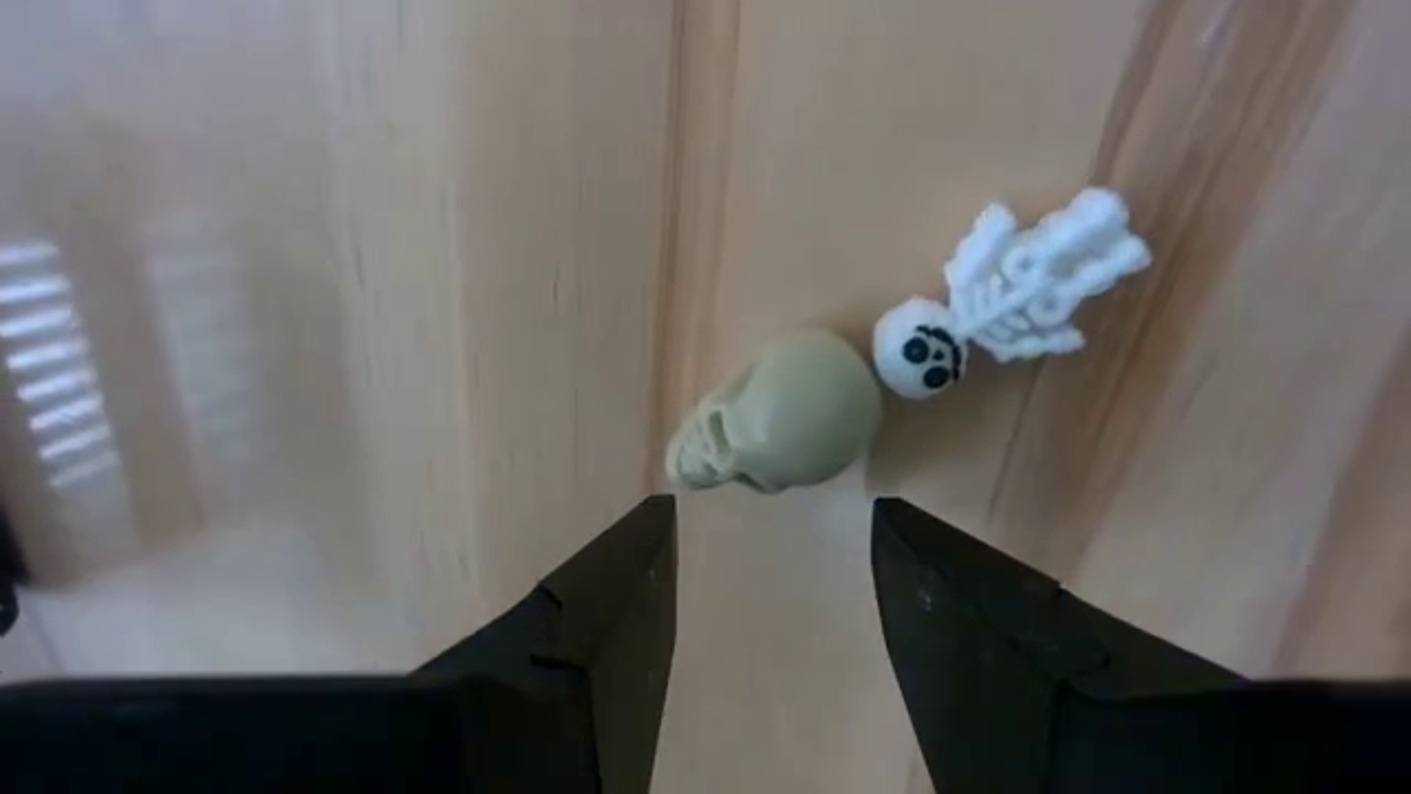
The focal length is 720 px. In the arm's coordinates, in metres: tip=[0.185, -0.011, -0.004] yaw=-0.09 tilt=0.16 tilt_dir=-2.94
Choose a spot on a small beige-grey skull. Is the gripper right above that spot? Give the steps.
Small beige-grey skull: pixel (777, 431)
Going straight down, the gripper lands at: (782, 492)
Gap right in the image ≈ 0.000 m
Gap up in the image ≈ 0.020 m
Image right, in the arm's axes = (cos(yaw), sin(yaw)) = (cos(-0.09), sin(-0.09)) = (0.996, -0.090)
Image up, in the arm's axes = (-sin(yaw), cos(yaw)) = (0.090, 0.996)
Move = gap right · image right + gap up · image up = 0.000 · (0.996, -0.090) + 0.020 · (0.090, 0.996) = (0.002, 0.020) m
Target = tip + move = (0.185, -0.011) + (0.002, 0.020) = (0.187, 0.009) m
Distance to move = √(0.002² + 0.020²) = 0.02010 m
Lined up (within 0.02 m)? 0.02010 ≥ 0.02, so no
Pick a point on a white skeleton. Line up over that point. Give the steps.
White skeleton: pixel (1021, 272)
Going straight down, the gripper lands at: (782, 492)
Gap right in the image ≈ 0.029 m
Gap up in the image ≈ 0.041 m
Image right, in the arm's axes = (cos(yaw), sin(yaw)) = (cos(-0.09), sin(-0.09)) = (0.996, -0.090)
Image up, in the arm's axes = (-sin(yaw), cos(yaw)) = (0.090, 0.996)
Move = gap right · image right + gap up · image up = 0.029 · (0.996, -0.090) + 0.041 · (0.090, 0.996) = (0.033, 0.038) m
Target = tip + move = (0.185, -0.011) + (0.033, 0.038) = (0.218, 0.027) m
Distance to move = √(0.033² + 0.038²) = 0.050 m
Lined up already (within 0.02 m)? 0.050 ≥ 0.02, so no
